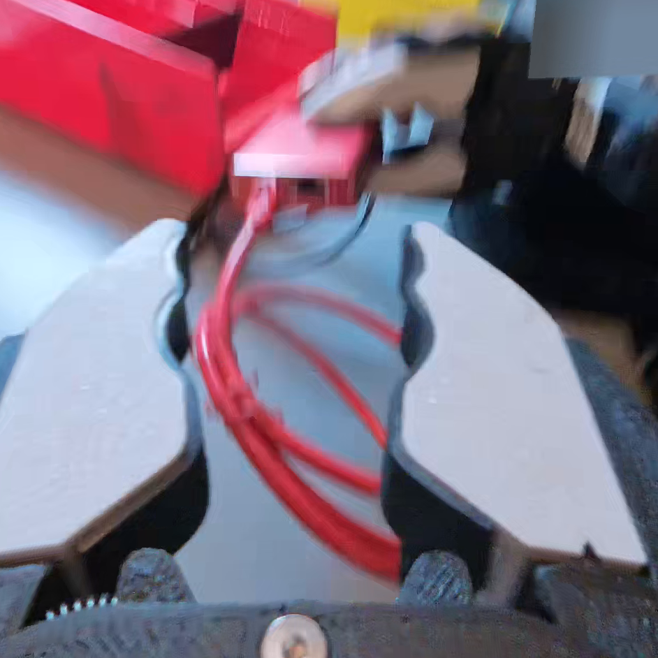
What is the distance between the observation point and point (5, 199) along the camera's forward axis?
353mm

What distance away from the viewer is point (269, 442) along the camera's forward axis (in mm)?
171

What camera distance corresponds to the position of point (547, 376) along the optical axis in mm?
88

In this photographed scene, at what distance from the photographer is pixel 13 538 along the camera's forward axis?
0.209 feet

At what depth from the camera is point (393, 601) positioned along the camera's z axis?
0.837 feet

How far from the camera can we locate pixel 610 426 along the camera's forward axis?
0.266ft

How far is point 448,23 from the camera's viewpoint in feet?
0.853

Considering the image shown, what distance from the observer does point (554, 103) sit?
0.297 meters

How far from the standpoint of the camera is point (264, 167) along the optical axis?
0.230 meters
